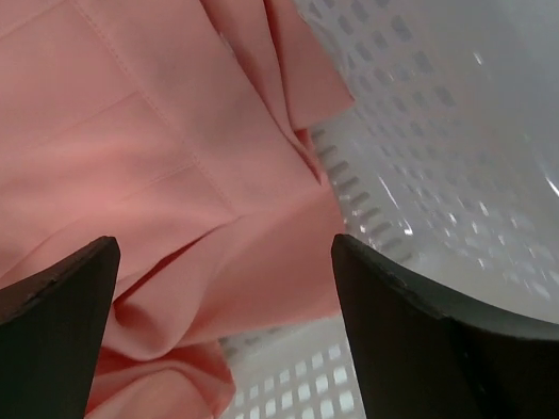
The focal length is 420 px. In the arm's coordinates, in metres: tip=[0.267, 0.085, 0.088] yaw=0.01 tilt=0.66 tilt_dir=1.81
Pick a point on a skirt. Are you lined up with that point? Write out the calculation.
Skirt: pixel (45, 130)
Where the gripper would land, going straight down: (242, 209)
Gap right in the image ≈ -0.086 m
Gap up in the image ≈ 0.037 m
Image right, in the arm's axes = (cos(yaw), sin(yaw)) = (cos(0.01), sin(0.01)) = (1.000, 0.010)
Image up, in the arm's axes = (-sin(yaw), cos(yaw)) = (-0.010, 1.000)
Move = gap right × image right + gap up × image up = -0.086 × (1.000, 0.010) + 0.037 × (-0.010, 1.000) = (-0.086, 0.036) m
Target = tip + move = (0.267, 0.085) + (-0.086, 0.036) = (0.181, 0.121) m
Length of the move = √((-0.086)² + 0.036²) = 0.093 m
Lined up (within 0.02 m)? 0.093 ≥ 0.02, so no
